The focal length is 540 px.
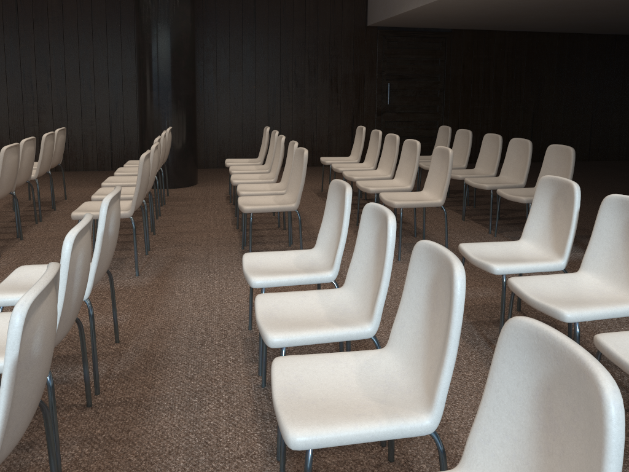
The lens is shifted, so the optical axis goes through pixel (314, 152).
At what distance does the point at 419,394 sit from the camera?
1.63 m

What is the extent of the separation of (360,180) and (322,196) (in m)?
1.40

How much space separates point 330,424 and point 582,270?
1.81 meters

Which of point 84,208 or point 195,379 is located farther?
point 84,208

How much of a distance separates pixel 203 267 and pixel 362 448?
2331 mm

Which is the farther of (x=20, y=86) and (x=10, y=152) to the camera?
(x=20, y=86)

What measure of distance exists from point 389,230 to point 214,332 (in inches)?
58.4

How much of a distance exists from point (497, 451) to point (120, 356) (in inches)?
84.1

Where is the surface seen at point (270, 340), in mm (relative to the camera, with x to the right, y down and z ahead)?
(-164, 697, 2005)

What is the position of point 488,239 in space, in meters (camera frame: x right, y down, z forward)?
(1.62, 0.81, 5.01)

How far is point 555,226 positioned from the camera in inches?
122

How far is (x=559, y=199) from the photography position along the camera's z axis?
3.09m

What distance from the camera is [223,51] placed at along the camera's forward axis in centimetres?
895

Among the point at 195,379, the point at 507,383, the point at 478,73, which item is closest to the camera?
the point at 507,383

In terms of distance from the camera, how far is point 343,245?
2.68 metres

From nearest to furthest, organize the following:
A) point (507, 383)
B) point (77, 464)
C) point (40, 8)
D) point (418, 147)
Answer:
point (507, 383)
point (77, 464)
point (418, 147)
point (40, 8)

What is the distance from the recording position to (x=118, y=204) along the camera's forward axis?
103 inches

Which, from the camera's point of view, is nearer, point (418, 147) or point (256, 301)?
point (256, 301)

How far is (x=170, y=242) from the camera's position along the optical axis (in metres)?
4.83

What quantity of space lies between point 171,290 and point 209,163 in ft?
18.2

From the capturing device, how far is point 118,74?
28.4ft

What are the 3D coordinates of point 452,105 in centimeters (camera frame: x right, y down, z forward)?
(253, -87, 988)

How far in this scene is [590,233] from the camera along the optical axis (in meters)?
5.28
